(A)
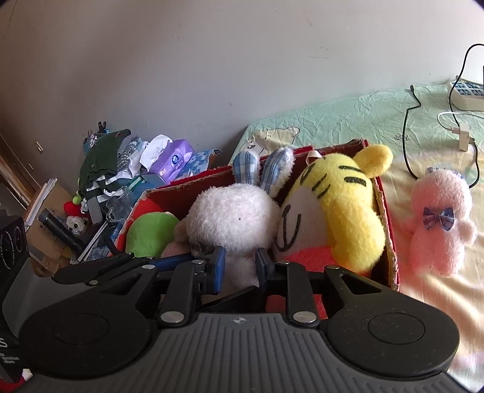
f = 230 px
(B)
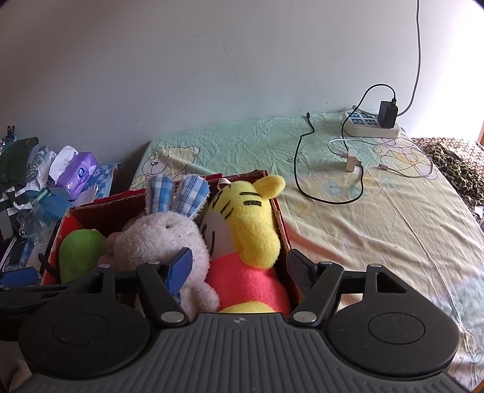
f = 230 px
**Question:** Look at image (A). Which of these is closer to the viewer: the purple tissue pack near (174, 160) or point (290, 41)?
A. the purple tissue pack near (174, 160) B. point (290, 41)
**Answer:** B.

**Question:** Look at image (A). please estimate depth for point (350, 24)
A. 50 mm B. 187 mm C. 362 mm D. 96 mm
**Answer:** C.

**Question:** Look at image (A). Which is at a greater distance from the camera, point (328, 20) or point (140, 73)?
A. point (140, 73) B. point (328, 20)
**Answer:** A.

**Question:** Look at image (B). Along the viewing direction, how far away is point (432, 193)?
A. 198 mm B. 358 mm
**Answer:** B.

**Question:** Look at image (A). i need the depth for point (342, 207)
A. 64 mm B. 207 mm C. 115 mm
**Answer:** C.

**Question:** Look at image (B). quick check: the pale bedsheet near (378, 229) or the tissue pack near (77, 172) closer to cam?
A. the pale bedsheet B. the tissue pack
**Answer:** A.

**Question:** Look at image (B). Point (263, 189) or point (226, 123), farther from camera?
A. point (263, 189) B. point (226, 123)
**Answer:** B.

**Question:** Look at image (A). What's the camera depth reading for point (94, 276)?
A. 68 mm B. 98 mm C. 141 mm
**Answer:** C.

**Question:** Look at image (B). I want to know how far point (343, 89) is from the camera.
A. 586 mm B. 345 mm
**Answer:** A.

